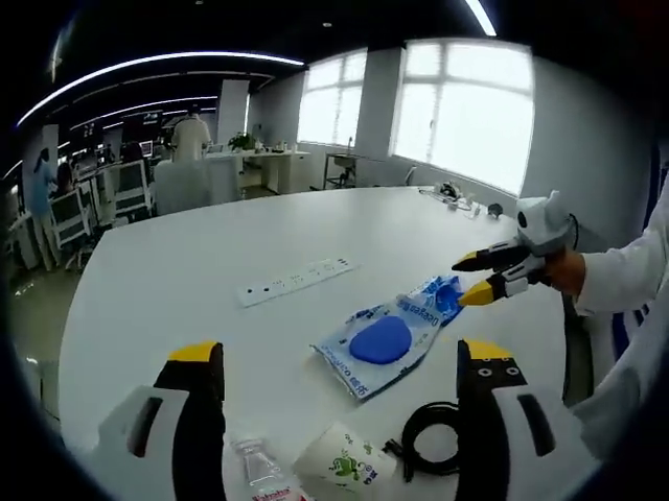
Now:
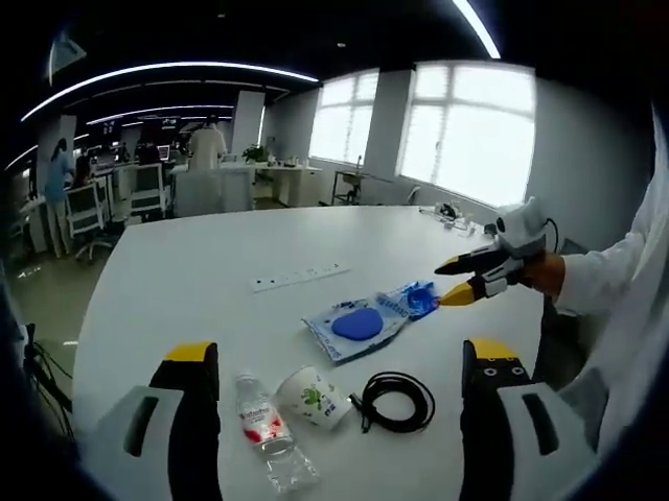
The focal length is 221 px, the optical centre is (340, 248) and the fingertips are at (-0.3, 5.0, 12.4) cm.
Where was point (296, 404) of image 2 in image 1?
[324, 475]
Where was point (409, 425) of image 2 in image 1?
[453, 463]
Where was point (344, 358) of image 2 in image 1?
[371, 393]
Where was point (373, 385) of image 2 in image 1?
[412, 423]
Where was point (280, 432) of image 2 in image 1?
out of view
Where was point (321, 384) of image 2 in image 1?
[354, 447]
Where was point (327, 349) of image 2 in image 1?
[349, 383]
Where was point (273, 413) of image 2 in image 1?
[295, 494]
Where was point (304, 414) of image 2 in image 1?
[337, 485]
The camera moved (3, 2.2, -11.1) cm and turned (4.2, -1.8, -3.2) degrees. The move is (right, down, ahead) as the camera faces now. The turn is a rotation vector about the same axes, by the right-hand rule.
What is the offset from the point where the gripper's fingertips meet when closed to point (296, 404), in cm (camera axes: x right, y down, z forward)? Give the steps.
Same point in image 1: (324, 475)
Lens distortion: too large to triangulate
Depth ≈ 21.0 cm
Right of the camera ≈ -5.3 cm
Down from the camera ≈ 18.6 cm
Offset = (right, down, depth) - fingertips = (-5.3, 18.6, 21.0) - (-0.3, 5.0, 12.4) = (-5.0, 13.6, 8.6) cm
Would closing now pinch that exact spot? no
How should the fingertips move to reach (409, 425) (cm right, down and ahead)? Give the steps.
Same point in image 1: (453, 463)
Lens distortion: too large to triangulate
Depth ≈ 21.9 cm
Right of the camera ≈ 9.4 cm
Down from the camera ≈ 24.4 cm
Offset = (right, down, depth) - fingertips = (9.4, 24.4, 21.9) - (-0.3, 5.0, 12.4) = (9.7, 19.4, 9.5) cm
Would closing now pinch that exact spot? no
